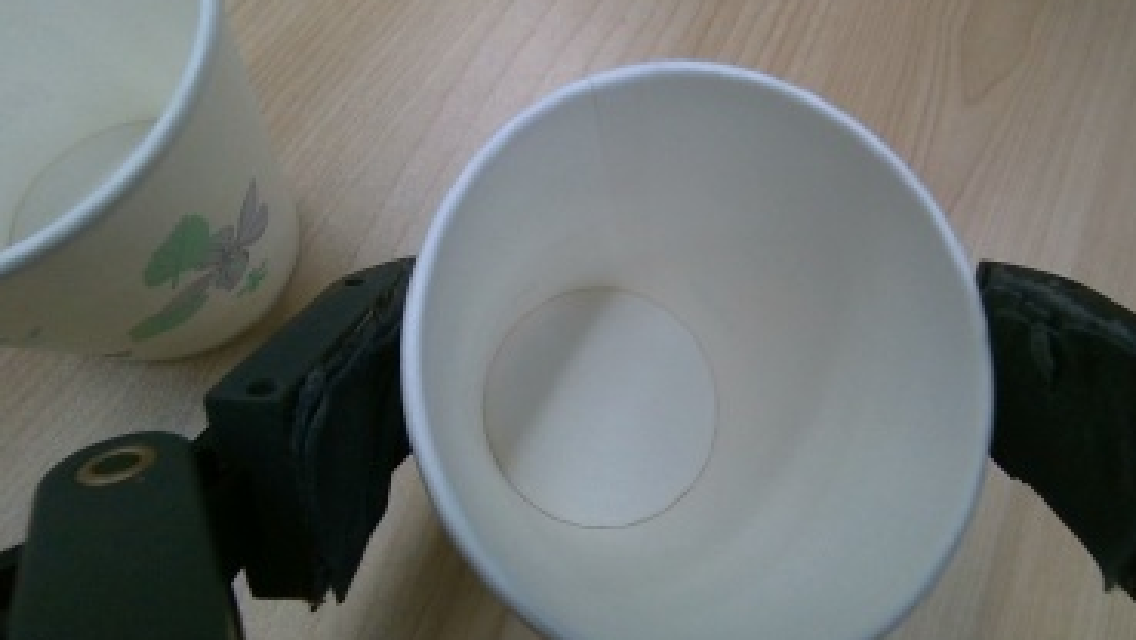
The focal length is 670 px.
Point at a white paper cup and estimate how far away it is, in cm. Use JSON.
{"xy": [697, 352], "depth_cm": 14.3}
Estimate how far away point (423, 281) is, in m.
0.073
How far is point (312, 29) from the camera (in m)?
0.163
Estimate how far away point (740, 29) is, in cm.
18.9
